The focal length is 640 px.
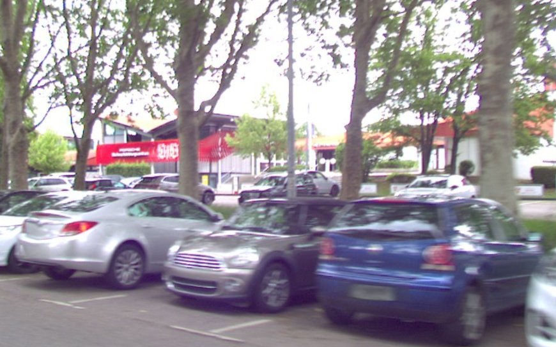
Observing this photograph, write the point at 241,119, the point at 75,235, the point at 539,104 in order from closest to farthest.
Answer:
the point at 75,235, the point at 539,104, the point at 241,119

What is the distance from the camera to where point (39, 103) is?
3362 centimetres

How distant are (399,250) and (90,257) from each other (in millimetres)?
4568

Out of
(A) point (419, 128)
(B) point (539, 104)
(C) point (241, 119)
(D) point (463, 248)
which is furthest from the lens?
(C) point (241, 119)

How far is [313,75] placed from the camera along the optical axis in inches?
1224

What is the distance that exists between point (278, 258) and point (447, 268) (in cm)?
226

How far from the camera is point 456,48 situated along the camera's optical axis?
42.0 meters

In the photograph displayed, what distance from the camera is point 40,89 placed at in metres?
35.3

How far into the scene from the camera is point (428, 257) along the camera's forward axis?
242 inches

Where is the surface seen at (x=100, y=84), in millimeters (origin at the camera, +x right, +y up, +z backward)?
(-9707, 4709, -34125)

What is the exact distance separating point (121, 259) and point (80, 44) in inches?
1139

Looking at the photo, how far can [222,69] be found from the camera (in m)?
23.4

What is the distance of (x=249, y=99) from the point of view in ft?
159

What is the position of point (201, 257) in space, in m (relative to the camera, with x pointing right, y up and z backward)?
(-0.94, -1.00, -7.73)

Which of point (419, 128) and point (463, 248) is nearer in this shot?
point (463, 248)

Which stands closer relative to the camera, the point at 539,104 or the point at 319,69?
the point at 319,69

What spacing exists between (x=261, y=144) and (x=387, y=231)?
4081 cm

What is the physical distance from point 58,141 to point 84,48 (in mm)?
34098

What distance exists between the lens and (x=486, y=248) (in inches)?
239

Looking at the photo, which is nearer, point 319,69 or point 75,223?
point 75,223

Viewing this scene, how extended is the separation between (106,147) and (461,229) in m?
60.1

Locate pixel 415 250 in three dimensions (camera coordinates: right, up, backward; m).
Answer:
(1.31, -0.72, -6.23)

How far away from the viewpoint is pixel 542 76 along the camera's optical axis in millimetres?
37477
